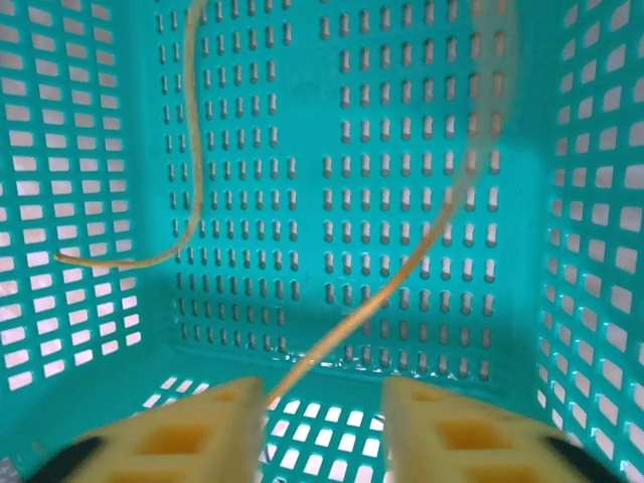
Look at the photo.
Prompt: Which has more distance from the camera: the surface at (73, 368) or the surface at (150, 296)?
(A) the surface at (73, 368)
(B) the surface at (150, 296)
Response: (B)

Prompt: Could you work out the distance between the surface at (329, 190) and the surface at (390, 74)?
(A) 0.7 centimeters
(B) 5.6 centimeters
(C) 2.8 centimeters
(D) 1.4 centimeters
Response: (B)

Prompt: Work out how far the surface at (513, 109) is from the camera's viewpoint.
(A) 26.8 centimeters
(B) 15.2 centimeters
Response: (B)

